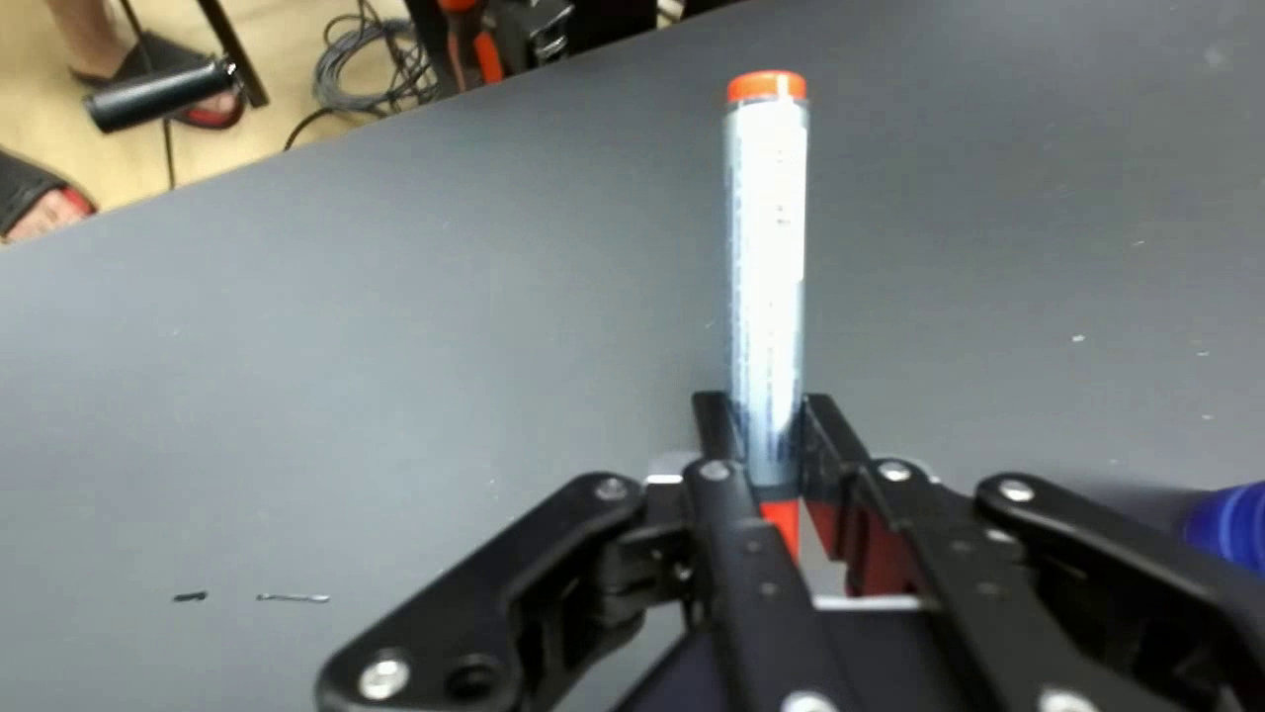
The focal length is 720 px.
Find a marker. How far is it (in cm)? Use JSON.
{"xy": [766, 117], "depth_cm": 15.2}
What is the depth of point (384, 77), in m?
1.41
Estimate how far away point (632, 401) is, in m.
0.27
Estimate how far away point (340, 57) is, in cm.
138.5
